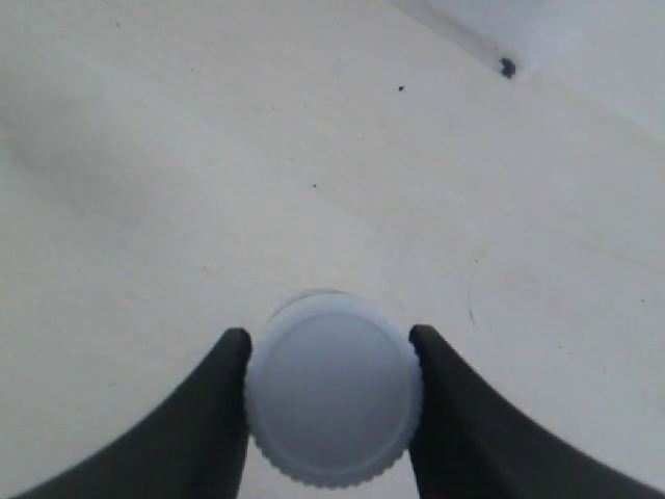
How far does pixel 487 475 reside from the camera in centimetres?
6.4

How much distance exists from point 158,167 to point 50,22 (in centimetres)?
7.9

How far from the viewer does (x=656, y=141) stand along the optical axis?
0.792 feet

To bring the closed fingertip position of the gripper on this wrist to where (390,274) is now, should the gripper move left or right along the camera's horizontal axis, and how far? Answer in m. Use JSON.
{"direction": "right", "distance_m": 0.026}

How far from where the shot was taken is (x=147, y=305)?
21.4 cm

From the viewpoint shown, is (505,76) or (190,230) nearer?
(190,230)

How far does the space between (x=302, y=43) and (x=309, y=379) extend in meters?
0.177

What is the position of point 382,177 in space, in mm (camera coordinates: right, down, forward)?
(23, -23, 229)

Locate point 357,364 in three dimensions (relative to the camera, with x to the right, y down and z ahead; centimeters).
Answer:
(0.5, 2.5, 9.6)

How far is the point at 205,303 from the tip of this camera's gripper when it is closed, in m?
0.109

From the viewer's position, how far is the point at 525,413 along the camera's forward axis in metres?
0.221

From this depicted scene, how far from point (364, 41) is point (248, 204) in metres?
0.092

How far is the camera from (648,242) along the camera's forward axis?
0.235m

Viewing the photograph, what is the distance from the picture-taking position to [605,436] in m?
0.222

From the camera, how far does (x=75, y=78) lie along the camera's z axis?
0.730ft

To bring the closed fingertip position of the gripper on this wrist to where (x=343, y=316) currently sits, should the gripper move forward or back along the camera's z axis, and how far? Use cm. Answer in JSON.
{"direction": "back", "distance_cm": 2.4}

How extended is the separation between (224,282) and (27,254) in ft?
0.266

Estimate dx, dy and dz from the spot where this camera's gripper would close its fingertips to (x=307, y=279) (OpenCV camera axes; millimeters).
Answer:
(-10, -10, 100)

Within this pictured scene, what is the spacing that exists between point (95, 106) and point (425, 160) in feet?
0.479

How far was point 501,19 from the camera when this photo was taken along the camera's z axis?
0.744 feet

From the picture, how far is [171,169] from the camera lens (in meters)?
0.221

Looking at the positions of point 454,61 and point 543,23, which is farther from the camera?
point 454,61

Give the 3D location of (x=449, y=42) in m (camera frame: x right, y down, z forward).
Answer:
(0.055, -0.086, 0.238)

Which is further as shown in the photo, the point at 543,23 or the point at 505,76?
the point at 505,76

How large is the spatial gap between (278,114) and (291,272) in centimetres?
7.0
